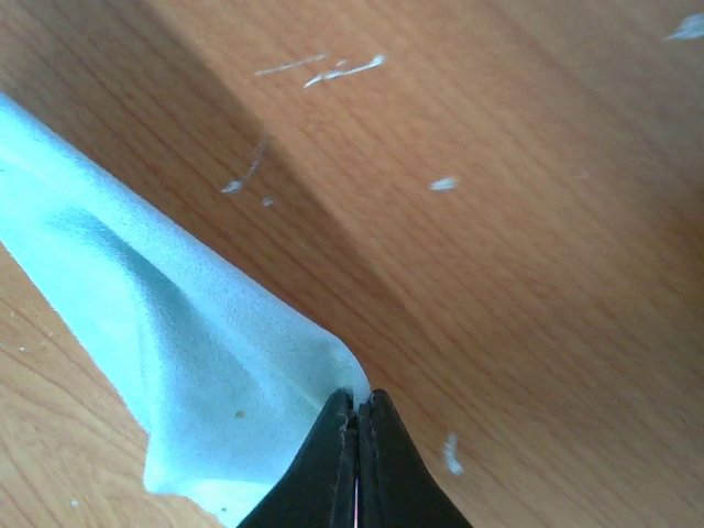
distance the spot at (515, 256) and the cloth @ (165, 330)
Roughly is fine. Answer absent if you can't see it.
Just about 9 centimetres.
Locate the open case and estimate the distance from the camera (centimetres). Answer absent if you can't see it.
absent
